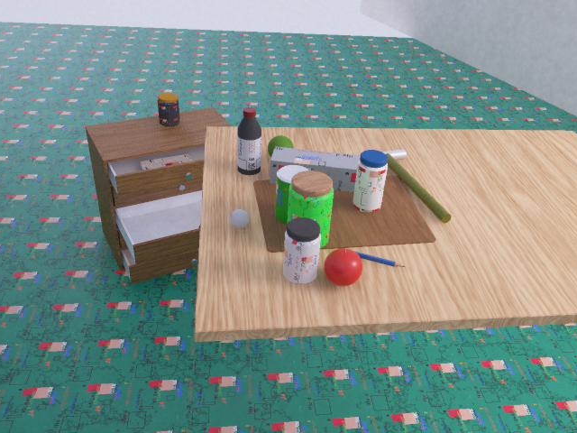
Operator: Does the camera see the pencil at (379, 260) at a greater distance than the surface at (306, 140)? Yes or no?
Robot: No
Operator: Depth of the jar at (370, 180) from the viewer in metres?
Robot: 1.20 meters
Operator: Depth to the surface at (370, 193), please. Use metres.
Robot: 1.21 meters
Operator: The bottle at (249, 143) vs the surface at (66, 224), which is nearer the lens?
Robot: The bottle at (249, 143)
